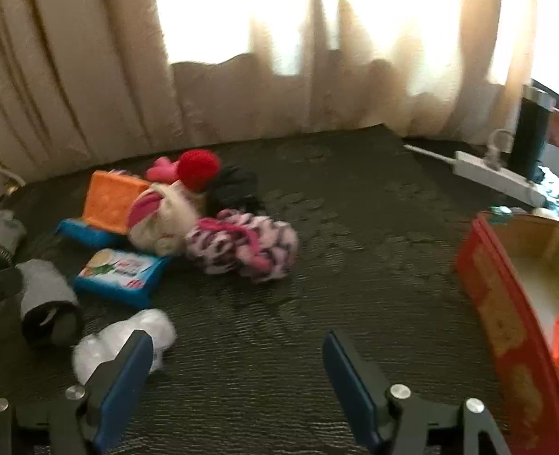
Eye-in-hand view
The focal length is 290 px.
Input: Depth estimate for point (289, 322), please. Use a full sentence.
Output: The estimated depth of point (289, 322) from the camera is 197 mm.
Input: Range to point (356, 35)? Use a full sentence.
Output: The camera is separated from point (356, 35) by 385 mm.
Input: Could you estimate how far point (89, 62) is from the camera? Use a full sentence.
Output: The z-distance from the camera to point (89, 62) is 330 mm.
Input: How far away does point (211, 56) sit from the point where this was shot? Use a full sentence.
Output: Measured from the camera, point (211, 56) is 392 mm away.
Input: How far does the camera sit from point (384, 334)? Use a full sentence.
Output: The depth of point (384, 334) is 187 mm.
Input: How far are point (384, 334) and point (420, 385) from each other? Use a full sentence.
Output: The actual distance between point (384, 334) and point (420, 385) is close to 47 mm.
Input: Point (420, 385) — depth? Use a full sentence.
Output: The distance from the camera to point (420, 385) is 152 mm.
